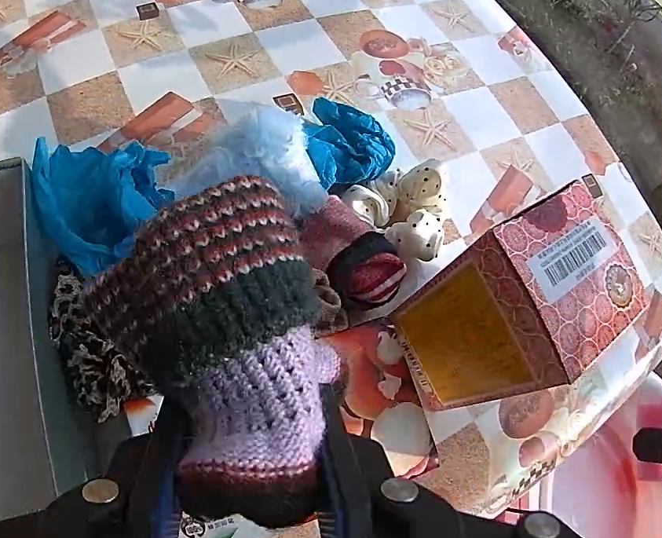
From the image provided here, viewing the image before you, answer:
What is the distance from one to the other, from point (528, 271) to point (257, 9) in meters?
0.35

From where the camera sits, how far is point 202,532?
0.26m

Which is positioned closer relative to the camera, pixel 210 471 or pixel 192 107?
pixel 210 471

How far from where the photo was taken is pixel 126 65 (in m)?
0.35

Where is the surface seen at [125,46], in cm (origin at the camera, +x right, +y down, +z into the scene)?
(-16.9, -19.2, 35.4)

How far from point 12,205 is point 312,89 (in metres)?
0.24

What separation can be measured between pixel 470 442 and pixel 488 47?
0.37 meters

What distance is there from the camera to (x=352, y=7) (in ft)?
1.37

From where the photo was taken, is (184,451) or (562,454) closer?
(184,451)

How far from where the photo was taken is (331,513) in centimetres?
8.1

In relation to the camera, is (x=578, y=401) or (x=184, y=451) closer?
(x=184, y=451)

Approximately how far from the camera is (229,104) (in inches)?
13.82

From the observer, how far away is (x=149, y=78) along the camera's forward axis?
34.7cm

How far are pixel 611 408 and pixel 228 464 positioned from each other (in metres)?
0.37

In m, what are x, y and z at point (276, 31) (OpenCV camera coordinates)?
(-0.042, -0.210, 0.388)

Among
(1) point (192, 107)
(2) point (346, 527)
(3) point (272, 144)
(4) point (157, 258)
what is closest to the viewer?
(2) point (346, 527)

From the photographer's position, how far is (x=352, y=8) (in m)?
0.42

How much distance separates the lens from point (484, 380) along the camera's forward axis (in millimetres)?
224

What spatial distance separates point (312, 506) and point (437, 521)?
0.03 metres

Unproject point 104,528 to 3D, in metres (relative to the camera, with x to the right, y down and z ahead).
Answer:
(-0.036, 0.044, 0.066)

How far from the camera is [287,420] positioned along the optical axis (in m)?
0.10

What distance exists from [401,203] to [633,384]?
262 mm

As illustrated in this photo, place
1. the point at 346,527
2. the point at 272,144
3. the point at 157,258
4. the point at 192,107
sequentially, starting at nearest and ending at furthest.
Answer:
the point at 346,527, the point at 157,258, the point at 272,144, the point at 192,107
